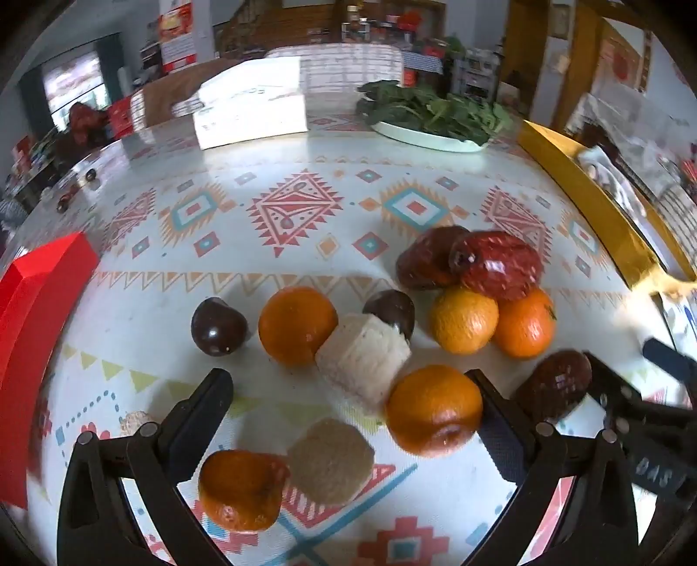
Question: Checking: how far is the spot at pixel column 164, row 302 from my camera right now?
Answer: 13.5 cm

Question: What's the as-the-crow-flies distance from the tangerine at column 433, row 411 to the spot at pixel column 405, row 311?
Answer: 4.5 cm

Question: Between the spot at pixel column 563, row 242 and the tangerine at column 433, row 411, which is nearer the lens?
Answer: the tangerine at column 433, row 411

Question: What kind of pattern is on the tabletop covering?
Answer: Geometric diamonds, triangles and zigzags

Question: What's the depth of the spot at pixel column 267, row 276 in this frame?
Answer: 14.7 cm

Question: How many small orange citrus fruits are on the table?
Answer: There are five small orange citrus fruits on the table.

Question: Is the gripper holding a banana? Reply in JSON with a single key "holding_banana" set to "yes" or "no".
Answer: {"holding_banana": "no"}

